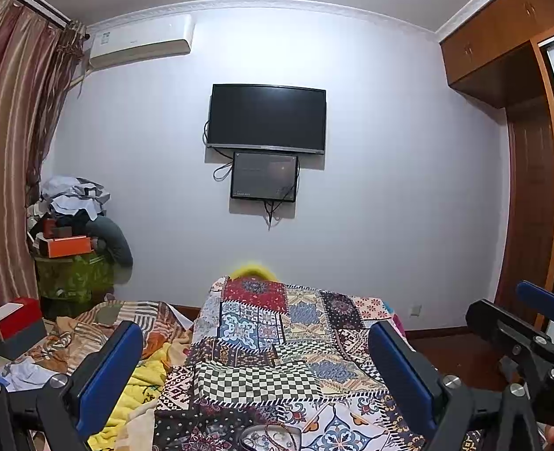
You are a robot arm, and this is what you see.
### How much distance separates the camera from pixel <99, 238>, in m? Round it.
1.44 metres

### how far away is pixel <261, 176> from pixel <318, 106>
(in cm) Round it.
59 centimetres

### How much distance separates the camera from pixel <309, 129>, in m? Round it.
1.63 metres

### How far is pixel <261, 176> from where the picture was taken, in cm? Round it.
163 centimetres

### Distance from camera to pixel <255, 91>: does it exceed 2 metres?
no

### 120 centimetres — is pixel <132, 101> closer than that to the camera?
no

